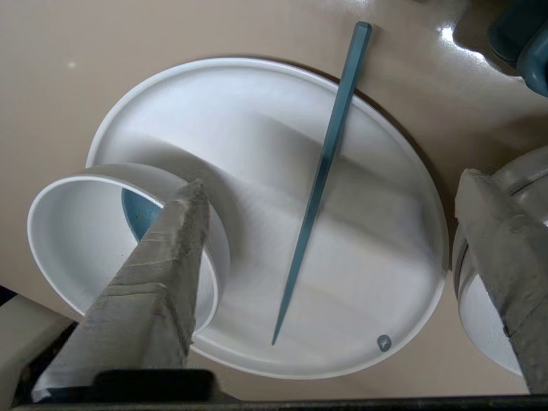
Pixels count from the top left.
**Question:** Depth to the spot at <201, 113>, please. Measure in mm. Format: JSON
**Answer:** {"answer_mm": 222}

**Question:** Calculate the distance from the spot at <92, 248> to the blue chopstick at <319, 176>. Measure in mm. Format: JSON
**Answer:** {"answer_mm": 162}

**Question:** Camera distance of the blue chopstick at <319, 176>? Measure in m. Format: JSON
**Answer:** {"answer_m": 0.217}

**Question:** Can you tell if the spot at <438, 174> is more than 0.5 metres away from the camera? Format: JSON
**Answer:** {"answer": false}

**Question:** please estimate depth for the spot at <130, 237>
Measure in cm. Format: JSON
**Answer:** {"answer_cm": 27.2}

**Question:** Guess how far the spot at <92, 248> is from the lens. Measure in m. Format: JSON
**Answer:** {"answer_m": 0.259}

